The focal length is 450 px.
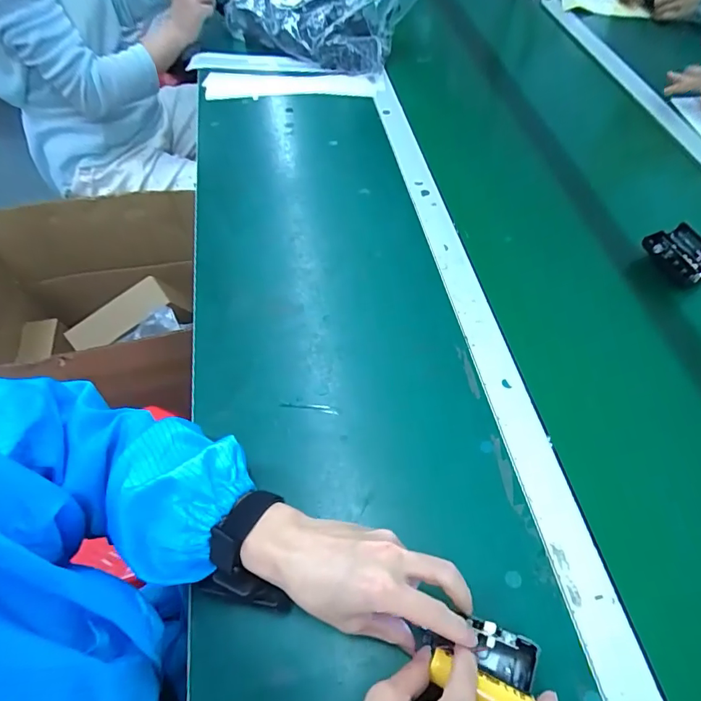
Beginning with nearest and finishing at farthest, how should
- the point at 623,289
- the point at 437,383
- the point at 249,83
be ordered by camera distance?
1. the point at 437,383
2. the point at 623,289
3. the point at 249,83

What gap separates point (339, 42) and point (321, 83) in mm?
72

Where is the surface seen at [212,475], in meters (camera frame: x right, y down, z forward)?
(-0.099, 0.092, 0.330)

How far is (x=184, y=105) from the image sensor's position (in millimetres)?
1192

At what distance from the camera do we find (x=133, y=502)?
31.3cm

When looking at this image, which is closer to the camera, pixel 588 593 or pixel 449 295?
pixel 588 593

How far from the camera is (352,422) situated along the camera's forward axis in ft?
1.462

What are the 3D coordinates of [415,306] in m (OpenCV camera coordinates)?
(0.079, -0.051, 0.538)

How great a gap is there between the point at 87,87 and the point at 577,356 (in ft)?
3.355

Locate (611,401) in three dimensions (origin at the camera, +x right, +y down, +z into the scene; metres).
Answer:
(0.371, 0.073, 0.608)

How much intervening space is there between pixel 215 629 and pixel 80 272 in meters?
1.044

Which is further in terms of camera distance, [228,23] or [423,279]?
[228,23]

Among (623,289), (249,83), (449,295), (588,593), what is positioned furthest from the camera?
(249,83)

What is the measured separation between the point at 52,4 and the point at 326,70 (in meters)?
0.475

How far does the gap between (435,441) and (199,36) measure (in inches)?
37.45

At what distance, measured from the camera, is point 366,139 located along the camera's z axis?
0.752m

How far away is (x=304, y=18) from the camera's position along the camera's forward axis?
89.0cm

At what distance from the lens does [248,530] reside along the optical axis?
31.3cm

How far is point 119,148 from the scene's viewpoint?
41.28 inches

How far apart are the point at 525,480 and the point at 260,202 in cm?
52.0

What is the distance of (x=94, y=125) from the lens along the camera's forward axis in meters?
1.004

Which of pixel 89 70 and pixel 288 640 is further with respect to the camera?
pixel 89 70

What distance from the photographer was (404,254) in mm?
601
